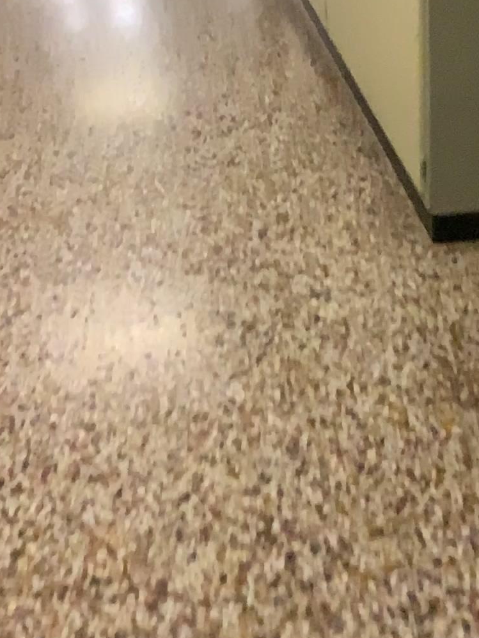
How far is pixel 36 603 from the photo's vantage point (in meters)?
1.77

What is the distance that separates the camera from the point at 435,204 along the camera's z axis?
8.19 ft

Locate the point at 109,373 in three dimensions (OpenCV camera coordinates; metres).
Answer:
(-0.29, 0.12, 2.27)

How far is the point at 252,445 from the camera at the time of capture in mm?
2026

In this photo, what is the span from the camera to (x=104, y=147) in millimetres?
3245

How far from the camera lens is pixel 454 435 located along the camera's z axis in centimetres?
197

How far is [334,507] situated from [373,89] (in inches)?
55.7

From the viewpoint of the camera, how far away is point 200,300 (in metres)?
2.46

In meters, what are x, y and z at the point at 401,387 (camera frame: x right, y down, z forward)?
(0.34, 0.14, 2.11)

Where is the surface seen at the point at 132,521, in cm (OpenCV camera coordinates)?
(-19, 37, 189)

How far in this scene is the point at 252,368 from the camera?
7.31ft

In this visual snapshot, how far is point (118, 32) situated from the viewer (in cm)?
418

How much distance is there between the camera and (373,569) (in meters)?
1.73
